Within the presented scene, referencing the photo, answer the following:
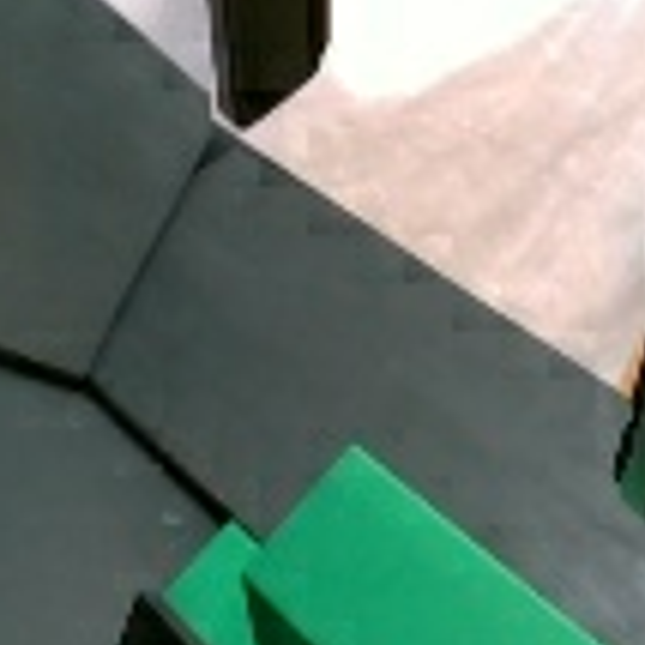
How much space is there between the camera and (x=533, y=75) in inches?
26.58

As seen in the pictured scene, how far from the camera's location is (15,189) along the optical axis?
0.531m

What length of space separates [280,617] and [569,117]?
54.4 cm

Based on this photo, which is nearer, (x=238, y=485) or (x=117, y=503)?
(x=117, y=503)

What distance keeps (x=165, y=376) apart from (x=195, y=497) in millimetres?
71

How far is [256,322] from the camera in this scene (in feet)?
1.875

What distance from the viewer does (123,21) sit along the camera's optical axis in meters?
0.643

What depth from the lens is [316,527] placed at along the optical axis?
0.172 m

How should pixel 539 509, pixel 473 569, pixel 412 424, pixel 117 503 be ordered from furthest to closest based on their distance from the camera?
pixel 412 424, pixel 539 509, pixel 117 503, pixel 473 569

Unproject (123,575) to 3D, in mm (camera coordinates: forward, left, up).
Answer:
(362, 76, -73)

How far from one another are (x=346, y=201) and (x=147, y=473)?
28.8 cm

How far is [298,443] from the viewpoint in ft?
1.682

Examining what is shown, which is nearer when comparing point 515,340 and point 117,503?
point 117,503

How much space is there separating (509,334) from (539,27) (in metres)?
0.217

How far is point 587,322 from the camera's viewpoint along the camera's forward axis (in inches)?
24.56

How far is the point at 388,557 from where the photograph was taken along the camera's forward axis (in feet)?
0.544

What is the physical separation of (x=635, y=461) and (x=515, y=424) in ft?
1.274

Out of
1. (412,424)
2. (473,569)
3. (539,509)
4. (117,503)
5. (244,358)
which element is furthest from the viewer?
(244,358)

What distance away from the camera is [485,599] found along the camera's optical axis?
158mm

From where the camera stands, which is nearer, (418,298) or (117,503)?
(117,503)

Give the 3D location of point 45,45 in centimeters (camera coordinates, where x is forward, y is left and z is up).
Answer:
(57.4, 16.0, 12.0)

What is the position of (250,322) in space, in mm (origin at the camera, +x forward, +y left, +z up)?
(572, 42, -1)

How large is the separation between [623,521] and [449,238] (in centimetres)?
25.7
